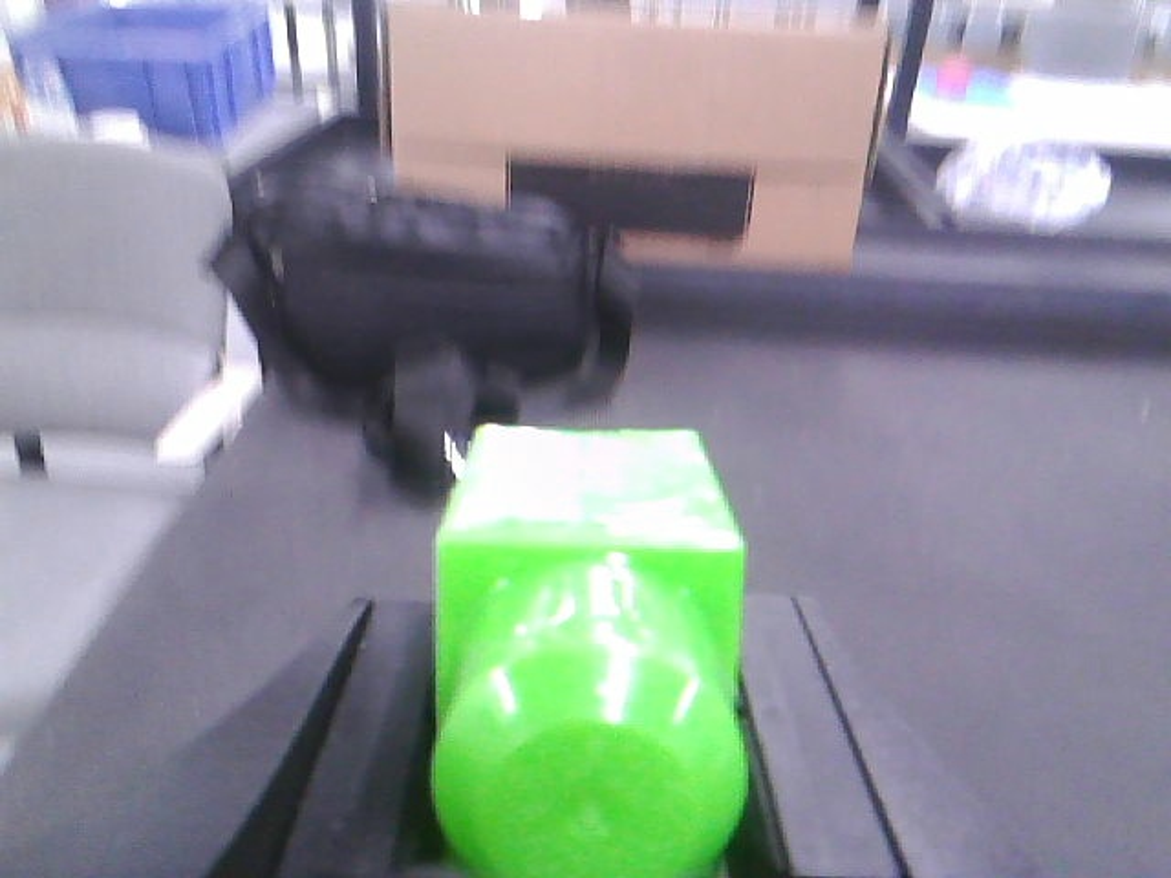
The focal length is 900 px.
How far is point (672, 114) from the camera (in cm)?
83.4
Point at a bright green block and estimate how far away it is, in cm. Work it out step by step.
Position in the image: (591, 547)
Edges: (438, 652), (738, 652)
Apparent size = 738 - 438 = 300 px
Real size: about 3.0 cm
Distance from the camera = focal length * real size / apparent size = 900 * 3.0 / 300 = 9.0 cm
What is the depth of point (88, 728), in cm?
47.6
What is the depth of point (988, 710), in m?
0.509
